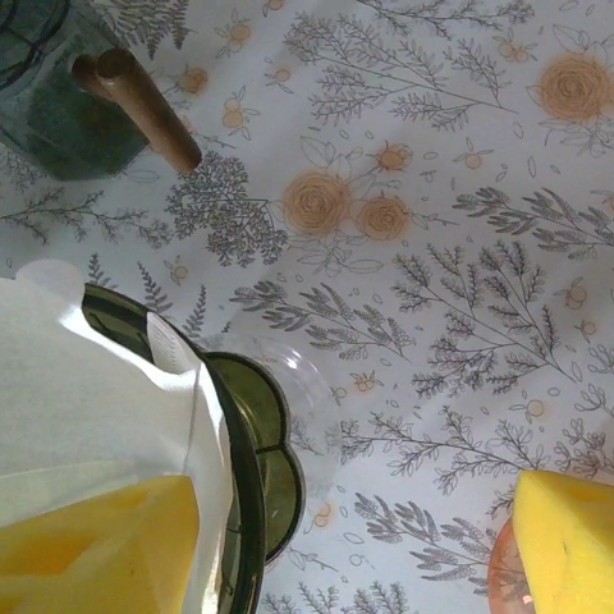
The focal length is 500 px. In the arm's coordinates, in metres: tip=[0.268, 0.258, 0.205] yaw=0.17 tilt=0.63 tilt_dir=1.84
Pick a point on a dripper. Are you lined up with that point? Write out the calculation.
Dripper: pixel (250, 448)
Spot straight below the gripper: (376, 435)
Error right in the picture ≈ -0.020 m
Error up in the picture ≈ 0.009 m (measured in the arm's xy plane; from this camera angle, the point appears below the landing spot)
Picture right, in the arm's axes = (cos(yaw), sin(yaw)) = (cos(0.17), sin(0.17)) = (0.986, 0.169)
Picture up, in the arm's axes = (-sin(yaw), cos(yaw)) = (-0.169, 0.986)
Move = error right × picture right + error up × picture up = -0.020 × (0.986, 0.169) + 0.009 × (-0.169, 0.986) = (-0.021, 0.005) m
New position = tip + move = (0.268, 0.258) + (-0.021, 0.005) = (0.247, 0.263) m
Distance to move = √((-0.021)² + 0.005²) = 0.022 m
Lined up (within 0.02 m)? 0.022 ≥ 0.02, so no
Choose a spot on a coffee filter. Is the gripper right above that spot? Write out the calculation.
Coffee filter: pixel (51, 384)
Spot straight below the gripper: (376, 435)
Error right in the picture ≈ -0.074 m
Error up in the picture ≈ 0.023 m
Picture right, in the arm's axes = (cos(yaw), sin(yaw)) = (cos(0.17), sin(0.17)) = (0.986, 0.169)
Picture up, in the arm's axes = (-sin(yaw), cos(yaw)) = (-0.169, 0.986)
Move = error right × picture right + error up × picture up = -0.074 × (0.986, 0.169) + 0.023 × (-0.169, 0.986) = (-0.077, 0.010) m
New position = tip + move = (0.268, 0.258) + (-0.077, 0.010) = (0.191, 0.268) m
Distance to move = √((-0.077)² + 0.010²) = 0.078 m
Lined up (within 0.02 m)? 0.078 ≥ 0.02, so no
